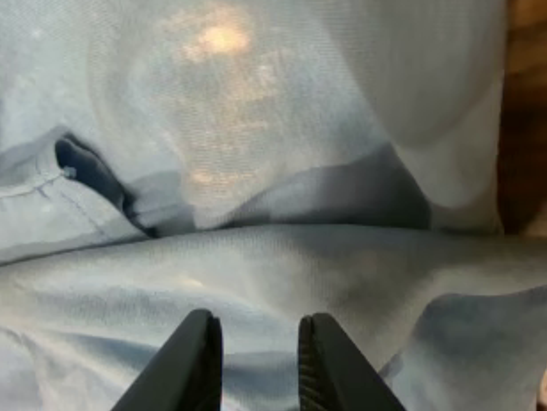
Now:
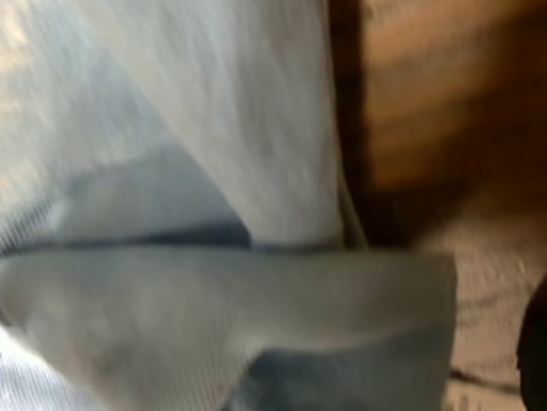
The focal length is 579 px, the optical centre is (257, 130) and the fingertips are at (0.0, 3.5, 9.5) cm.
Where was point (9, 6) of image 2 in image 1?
[264, 56]
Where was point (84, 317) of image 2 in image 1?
[321, 271]
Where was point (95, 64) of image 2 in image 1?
[322, 99]
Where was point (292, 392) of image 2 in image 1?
[447, 325]
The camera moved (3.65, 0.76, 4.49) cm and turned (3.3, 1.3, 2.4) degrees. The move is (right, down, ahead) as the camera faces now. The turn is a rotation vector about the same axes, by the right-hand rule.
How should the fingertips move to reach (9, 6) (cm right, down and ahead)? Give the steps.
Match in image 1: (264, 56)
Lens distortion: small
Without the rotation = (264, 56) rotated by (-3.3, -1.3, -2.4) degrees = (248, 90)
Shift in x = 248 - 9 = 239 px
Pixels from centre = 248 - 257 = -9 px
Depth = (focal length * move right - pixels from centre * move ahead) / shift = (579 * 3.65 - (-9) * 4.49) / 239 = (2113.35 - (-40.41)) / 239 = 2153.76 / 239 = 9.0 cm
Right of the camera = (x - centre x) * depth / focal length = (9 - 257) * 9.0 / 579 = -3.9 cm
Down from the camera = (y - centre y) * depth / focal length = (6 - 130) * 9.0 / 579 = -1.9 cm
From the fingertips = (right, down, depth) - fingertips = (-3.9, -1.9, 9.0) - (0.0, 3.5, 9.5) = (-3.9, -5.4, -0.5) cm
If I closed now, would that point be between the fingertips? no
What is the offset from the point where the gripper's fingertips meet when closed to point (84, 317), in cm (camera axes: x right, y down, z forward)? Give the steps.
Match in image 1: (321, 271)
Lens distortion: small
Without the rotation = (321, 271) rotated by (-3.3, -1.3, -2.4) degrees = (315, 304)
Shift in x = 315 - 84 = 231 px
Pixels from centre = 315 - 257 = 58 px
Depth = (focal length * move right - pixels from centre * move ahead) / shift = (579 * 3.65 - 58 * 4.49) / 231 = (2113.35 - 260.42) / 231 = 1852.93 / 231 = 8.0 cm
Right of the camera = (x - centre x) * depth / focal length = (84 - 257) * 8.0 / 579 = -2.4 cm
Down from the camera = (y - centre y) * depth / focal length = (317 - 130) * 8.0 / 579 = 2.6 cm
From the fingertips = (right, down, depth) - fingertips = (-2.4, 2.6, 8.0) - (0.0, 3.5, 9.5) = (-2.4, -0.9, -1.5) cm
If I closed now, would that point be between the fingertips? maybe
